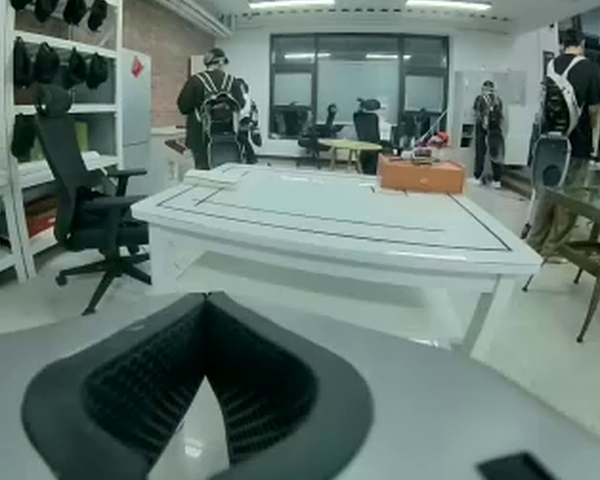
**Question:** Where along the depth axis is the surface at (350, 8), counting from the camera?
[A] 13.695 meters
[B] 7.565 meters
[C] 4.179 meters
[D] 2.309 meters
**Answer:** [C] 4.179 meters

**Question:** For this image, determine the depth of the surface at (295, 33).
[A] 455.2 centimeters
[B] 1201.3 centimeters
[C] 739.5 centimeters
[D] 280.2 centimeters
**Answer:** [A] 455.2 centimeters

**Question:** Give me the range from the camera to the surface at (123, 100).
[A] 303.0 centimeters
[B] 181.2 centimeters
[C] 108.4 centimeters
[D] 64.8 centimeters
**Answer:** [B] 181.2 centimeters

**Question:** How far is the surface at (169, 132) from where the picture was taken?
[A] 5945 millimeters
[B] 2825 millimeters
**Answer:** [B] 2825 millimeters

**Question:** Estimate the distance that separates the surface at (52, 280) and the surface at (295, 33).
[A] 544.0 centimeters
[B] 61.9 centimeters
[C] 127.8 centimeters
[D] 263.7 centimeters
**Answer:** [A] 544.0 centimeters

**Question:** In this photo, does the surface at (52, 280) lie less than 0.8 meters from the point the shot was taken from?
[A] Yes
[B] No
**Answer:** [B] No

